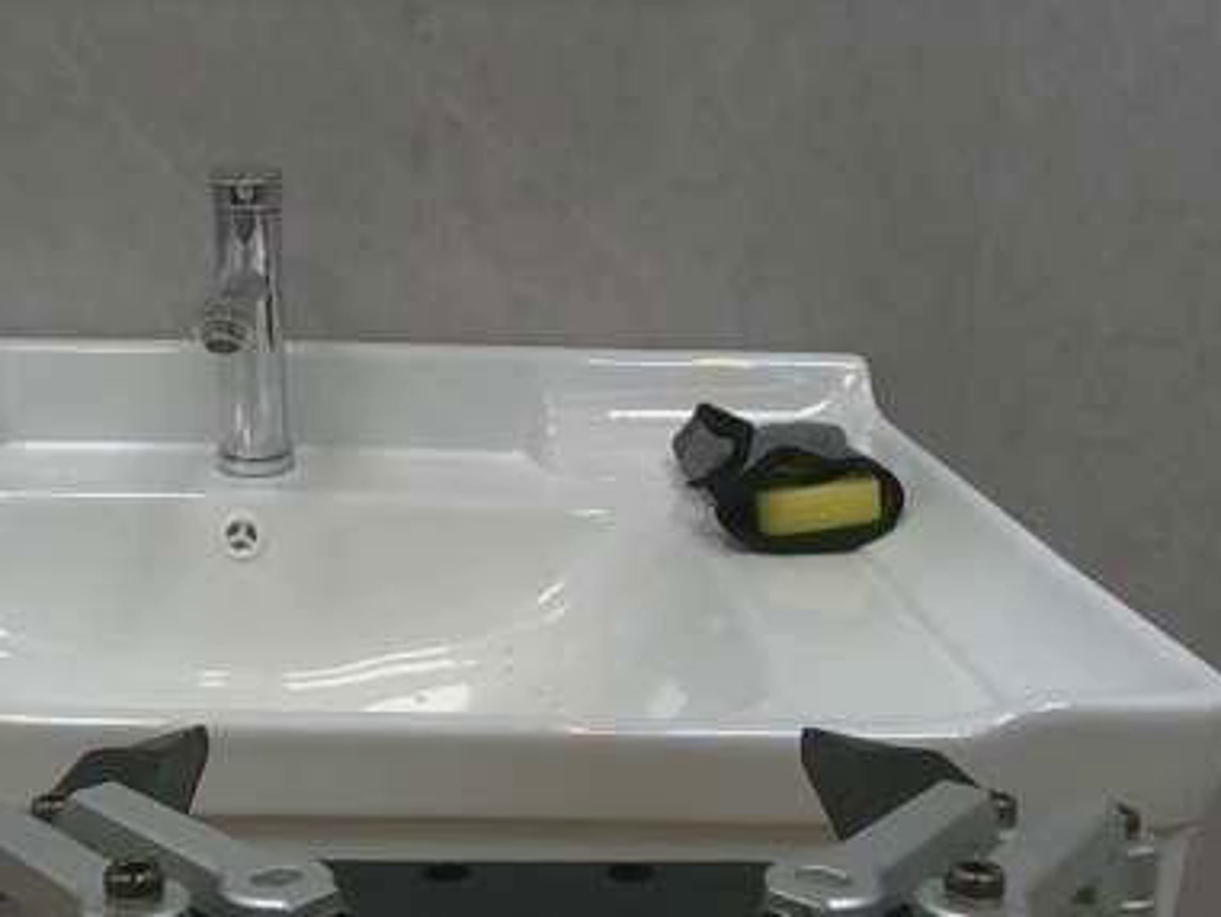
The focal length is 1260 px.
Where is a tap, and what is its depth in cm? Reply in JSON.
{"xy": [245, 309], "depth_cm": 69.2}
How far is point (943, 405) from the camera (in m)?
0.870
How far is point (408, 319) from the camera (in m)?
0.854
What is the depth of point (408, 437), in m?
0.843
